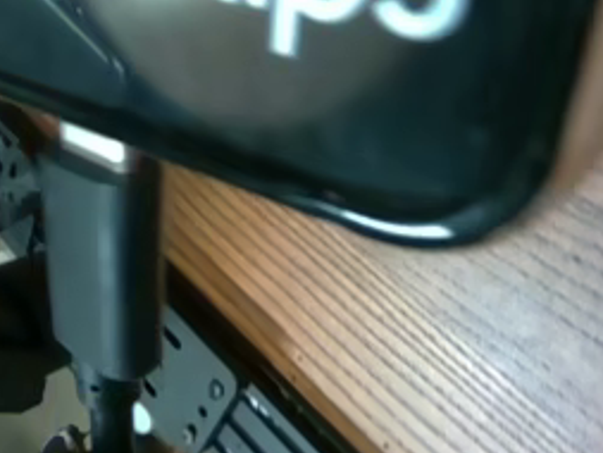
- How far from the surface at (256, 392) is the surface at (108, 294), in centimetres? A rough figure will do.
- Approx. 33 cm
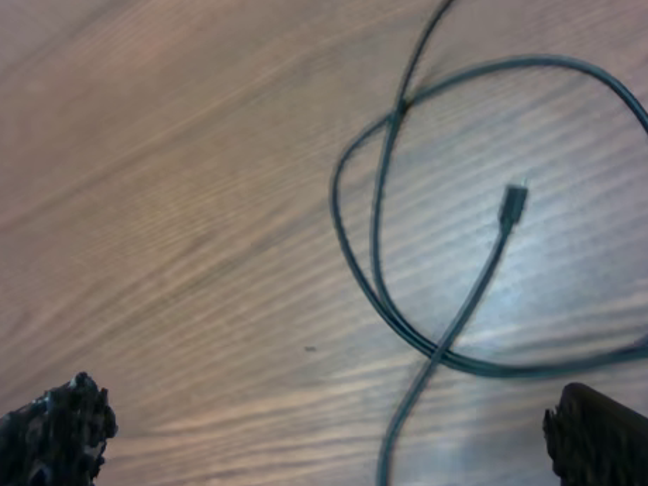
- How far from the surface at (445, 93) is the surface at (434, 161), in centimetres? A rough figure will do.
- Approx. 5 cm
